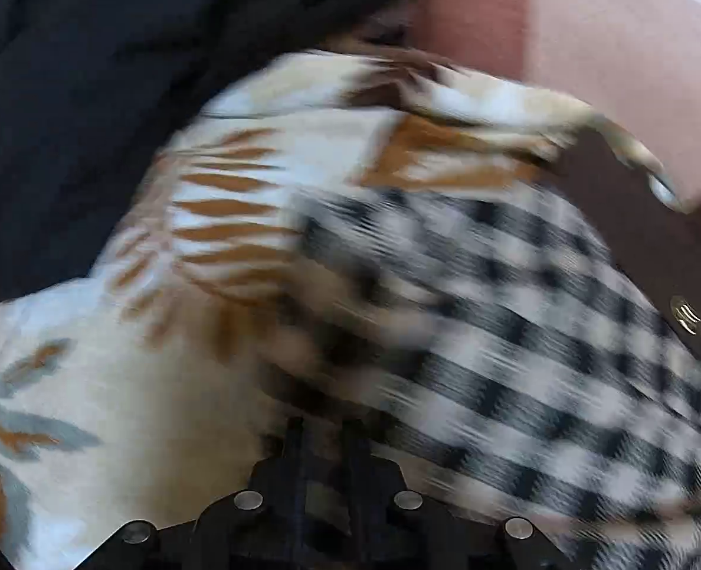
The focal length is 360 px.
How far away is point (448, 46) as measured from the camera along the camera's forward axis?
0.837 ft

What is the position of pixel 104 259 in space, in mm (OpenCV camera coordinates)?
(-131, -18, 163)

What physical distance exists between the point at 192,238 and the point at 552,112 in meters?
0.250

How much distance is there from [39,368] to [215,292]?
101mm

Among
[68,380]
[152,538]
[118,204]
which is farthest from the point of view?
[118,204]

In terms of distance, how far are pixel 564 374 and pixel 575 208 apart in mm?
93

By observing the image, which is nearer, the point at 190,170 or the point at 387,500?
the point at 387,500

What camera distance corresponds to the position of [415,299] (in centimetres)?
12.1

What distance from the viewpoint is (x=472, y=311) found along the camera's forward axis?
0.116m

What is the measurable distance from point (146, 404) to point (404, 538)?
0.359 feet

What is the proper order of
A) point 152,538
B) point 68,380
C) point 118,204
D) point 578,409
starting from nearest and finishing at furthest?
point 152,538 → point 578,409 → point 68,380 → point 118,204

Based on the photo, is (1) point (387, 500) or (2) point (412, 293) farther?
(2) point (412, 293)

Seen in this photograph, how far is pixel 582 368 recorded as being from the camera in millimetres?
103

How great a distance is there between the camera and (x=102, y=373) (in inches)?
4.91

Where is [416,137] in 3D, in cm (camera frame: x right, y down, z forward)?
(4.1, -9.0, 20.5)

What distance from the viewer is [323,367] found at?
117 mm

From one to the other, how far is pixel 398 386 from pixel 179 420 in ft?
0.267

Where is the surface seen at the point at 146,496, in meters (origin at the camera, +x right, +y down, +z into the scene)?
(-0.075, 0.076, 0.101)

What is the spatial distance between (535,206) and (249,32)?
0.206m

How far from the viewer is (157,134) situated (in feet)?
0.603

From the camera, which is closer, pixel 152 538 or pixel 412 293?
pixel 152 538

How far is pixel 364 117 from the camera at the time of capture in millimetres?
202

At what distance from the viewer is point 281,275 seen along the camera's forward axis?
0.486 ft
